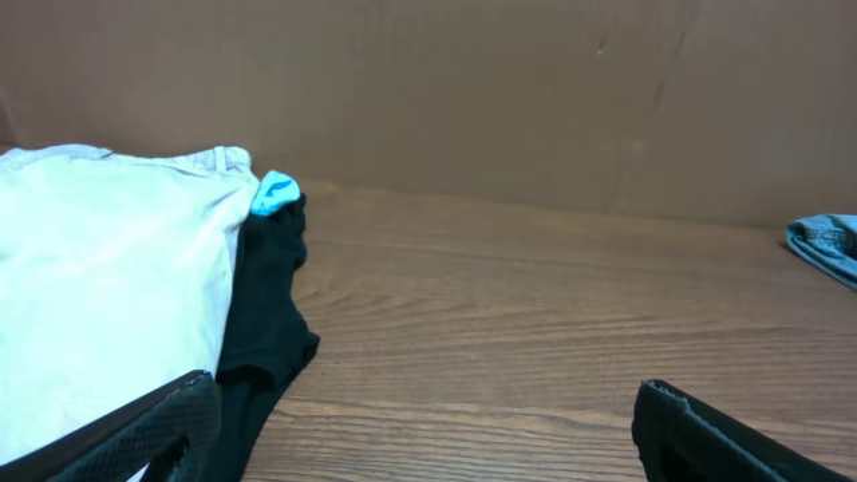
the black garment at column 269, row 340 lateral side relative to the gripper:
left
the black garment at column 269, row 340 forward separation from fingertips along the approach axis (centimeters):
17
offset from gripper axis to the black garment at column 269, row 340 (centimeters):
11 to the left / 12 down
